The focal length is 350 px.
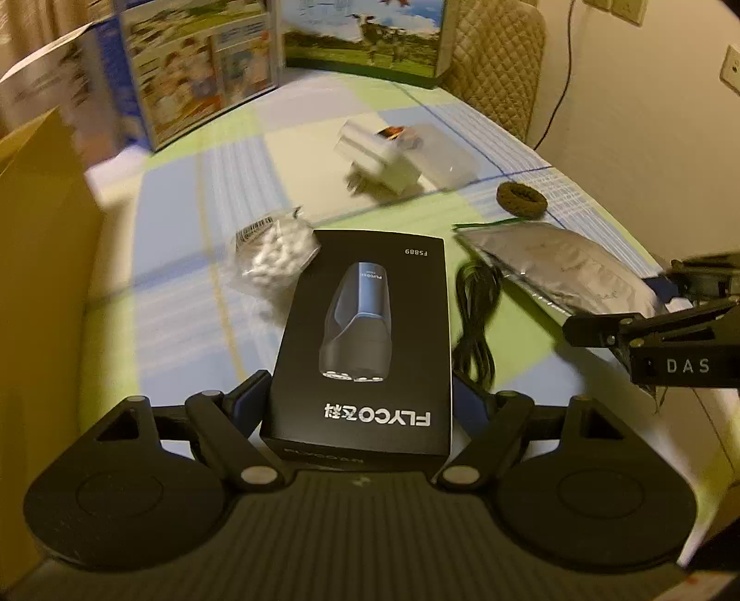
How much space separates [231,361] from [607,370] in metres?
0.259

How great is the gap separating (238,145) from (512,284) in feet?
1.035

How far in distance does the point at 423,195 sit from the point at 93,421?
1.049 ft

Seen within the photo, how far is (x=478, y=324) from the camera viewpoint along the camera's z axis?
20.8 centimetres

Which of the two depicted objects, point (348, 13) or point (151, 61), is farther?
point (348, 13)

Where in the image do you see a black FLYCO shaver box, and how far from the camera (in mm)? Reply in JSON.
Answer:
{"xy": [370, 333], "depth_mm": 140}

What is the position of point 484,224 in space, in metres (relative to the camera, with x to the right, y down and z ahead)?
(0.100, -0.056, 0.268)

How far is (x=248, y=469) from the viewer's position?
2.41 inches

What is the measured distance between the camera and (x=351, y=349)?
0.453 feet

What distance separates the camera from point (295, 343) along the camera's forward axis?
0.146 m

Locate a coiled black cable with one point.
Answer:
[476,319]

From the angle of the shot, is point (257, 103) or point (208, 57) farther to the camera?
point (257, 103)

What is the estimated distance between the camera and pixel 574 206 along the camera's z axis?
31.1 cm

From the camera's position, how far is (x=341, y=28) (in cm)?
43.3

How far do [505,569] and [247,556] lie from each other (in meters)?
0.039

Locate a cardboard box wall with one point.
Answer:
(41, 277)

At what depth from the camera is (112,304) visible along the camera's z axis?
0.218m

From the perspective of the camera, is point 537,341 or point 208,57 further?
point 208,57

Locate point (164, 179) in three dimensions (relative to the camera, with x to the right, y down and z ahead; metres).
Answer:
(-0.208, -0.120, 0.310)

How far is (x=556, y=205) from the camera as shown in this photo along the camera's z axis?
31.0cm
